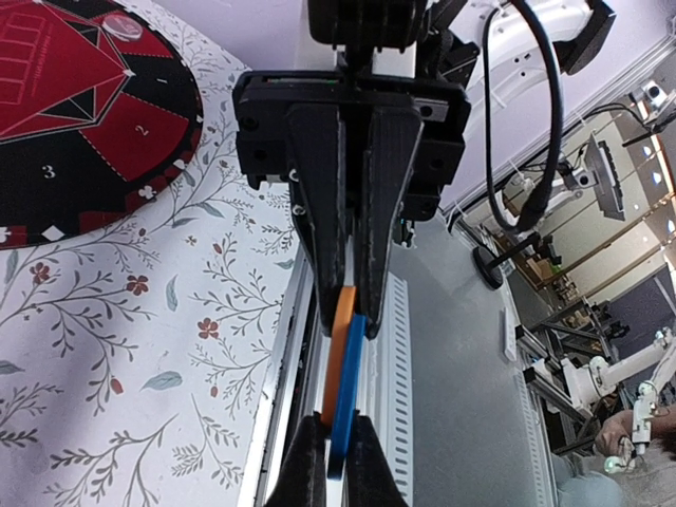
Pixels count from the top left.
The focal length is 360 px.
### Camera-to-surface at (120, 363) range? [inches]
7.7 in or so.

### Tell me the depth offset from the surface at (90, 47) to the surface at (566, 255). [inches]
Around 156.5 in deeper.

### Which has the lower depth value, the surface at (364, 290) or the surface at (80, 300)?
The surface at (364, 290) is closer to the camera.

### Checking: how far is the surface at (120, 363) from the surface at (364, 290)? [inches]
Straight line: 7.2 in.

### I need the actual distance from the surface at (587, 130) to the surface at (566, 255), not the on-screen one. [inches]
I'd say 180.1 in.

### Checking: how far is the surface at (587, 130) from my camera right now? [inches]
Around 23.7 in.

### Give the depth of the surface at (56, 269) relative to the camera. [inches]
The camera is 7.6 in from the surface at (56, 269).

